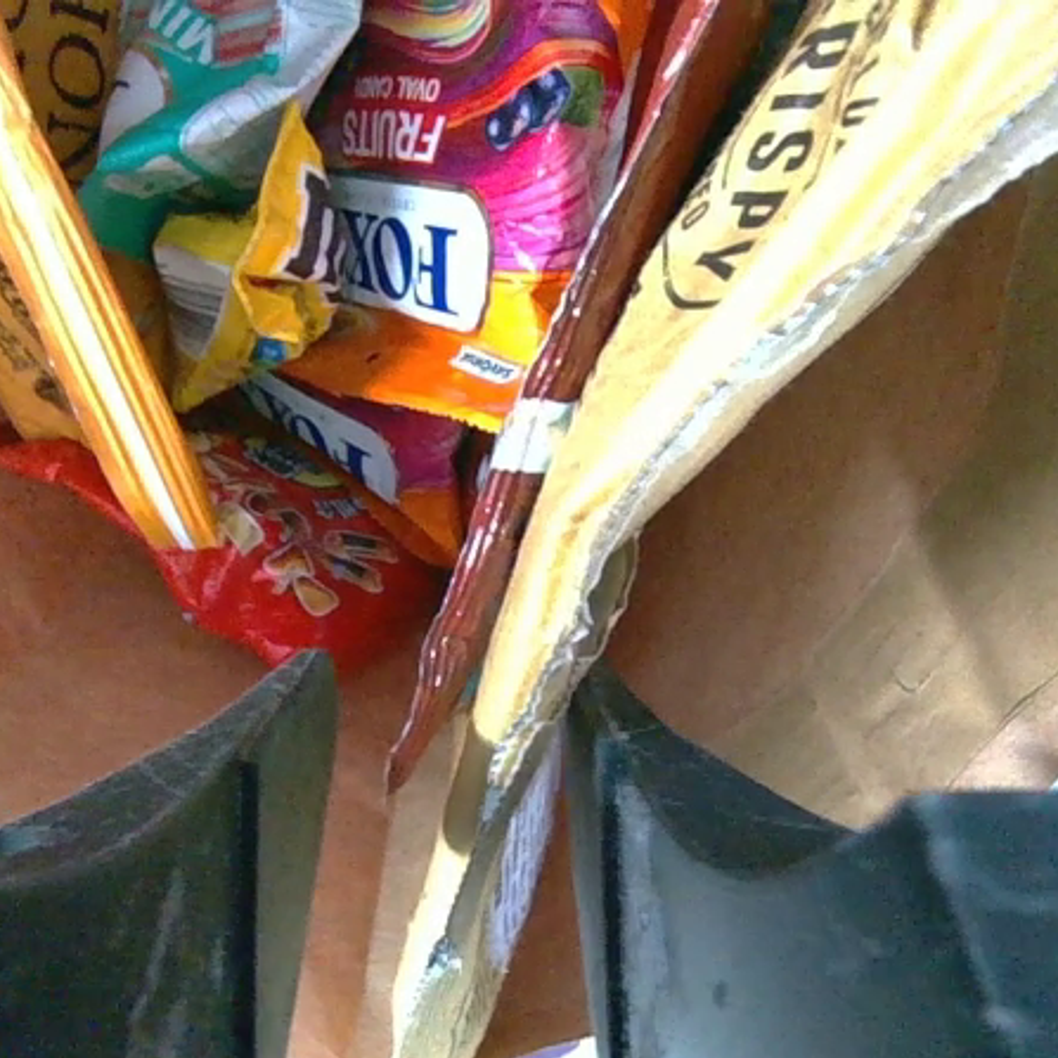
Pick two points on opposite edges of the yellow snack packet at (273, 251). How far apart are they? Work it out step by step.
Physical size: about 4.8 cm
Opposite edges: (158, 266), (341, 243)
Size in the image = sqrt((341 - 158)^2 + (266 - 243)^2) = 184 px
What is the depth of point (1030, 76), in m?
0.072
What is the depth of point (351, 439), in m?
0.310
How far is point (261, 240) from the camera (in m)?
0.213
